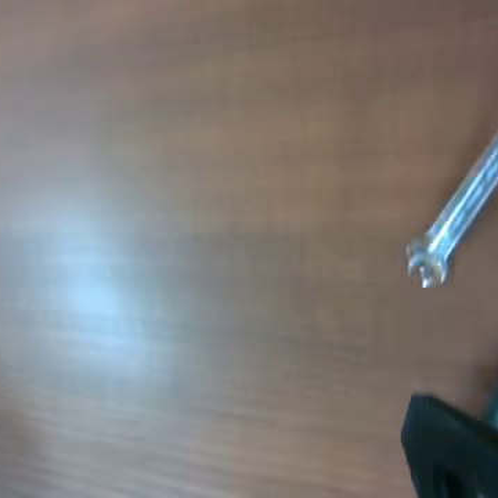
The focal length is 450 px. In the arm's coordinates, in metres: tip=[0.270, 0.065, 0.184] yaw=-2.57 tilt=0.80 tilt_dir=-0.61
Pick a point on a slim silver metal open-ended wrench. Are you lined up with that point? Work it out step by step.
Slim silver metal open-ended wrench: at (430, 249)
Going straight down, the gripper lands at: (306, 396)
Offset right in the picture ≈ 0.078 m
Offset up in the picture ≈ 0.083 m
Picture right, in the arm's axes = (cos(yaw), sin(yaw)) = (cos(-2.57), sin(-2.57)) = (-0.841, -0.541)
Picture up, in the arm's axes = (-sin(yaw), cos(yaw)) = (0.541, -0.841)
Move = offset right × picture right + offset up × picture up = 0.078 × (-0.841, -0.541) + 0.083 × (0.541, -0.841) = (-0.021, -0.112) m
Target = tip + move = (0.270, 0.065) + (-0.021, -0.112) = (0.249, -0.047) m
Distance to move = √((-0.021)² + (-0.112)²) = 0.114 m
Lined up (within 0.02 m)? 0.114 ≥ 0.02, so no
